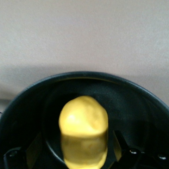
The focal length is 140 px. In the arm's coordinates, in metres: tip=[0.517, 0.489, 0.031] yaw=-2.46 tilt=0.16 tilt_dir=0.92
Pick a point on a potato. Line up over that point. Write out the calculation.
Potato: at (84, 128)
Where the gripper would land: (77, 134)
Gap right in the picture ≈ 0.012 m
Gap up in the picture ≈ 0.021 m
Picture right, in the arm's axes = (cos(yaw), sin(yaw)) = (cos(-2.46), sin(-2.46)) = (-0.777, -0.630)
Picture up, in the arm's axes = (-sin(yaw), cos(yaw)) = (0.630, -0.777)
Move = gap right × picture right + gap up × picture up = 0.012 × (-0.777, -0.630) + 0.021 × (0.630, -0.777) = (0.004, -0.024) m
Target = tip + move = (0.517, 0.489) + (0.004, -0.024) = (0.521, 0.465) m
Distance to move = √(0.004² + (-0.024)²) = 0.024 m
Lined up before the move (within 0.02 m)? 0.024 ≥ 0.02, so no
